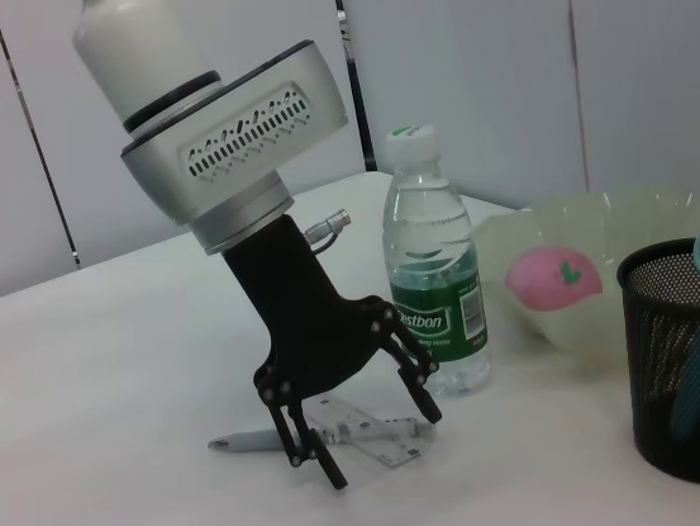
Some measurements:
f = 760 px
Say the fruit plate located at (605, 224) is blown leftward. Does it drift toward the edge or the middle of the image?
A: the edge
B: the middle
B
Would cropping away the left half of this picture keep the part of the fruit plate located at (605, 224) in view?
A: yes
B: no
A
